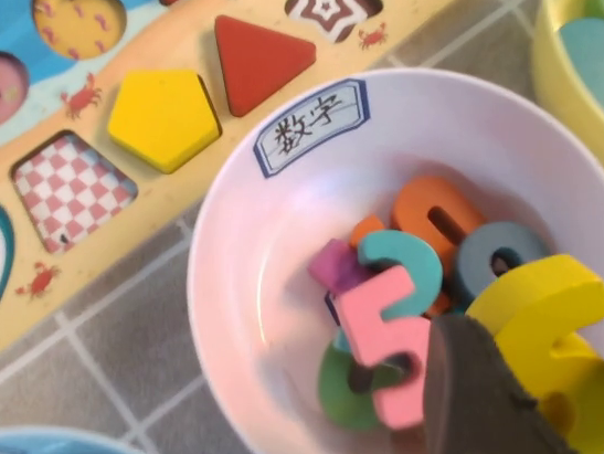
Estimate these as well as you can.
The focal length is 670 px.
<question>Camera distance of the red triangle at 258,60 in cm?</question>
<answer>approx. 23.7 cm</answer>
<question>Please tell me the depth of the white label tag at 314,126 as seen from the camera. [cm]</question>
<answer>approx. 20.3 cm</answer>
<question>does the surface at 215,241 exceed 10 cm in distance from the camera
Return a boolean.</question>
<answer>true</answer>
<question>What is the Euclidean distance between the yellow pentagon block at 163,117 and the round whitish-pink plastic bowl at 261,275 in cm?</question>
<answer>approx. 6.3 cm</answer>
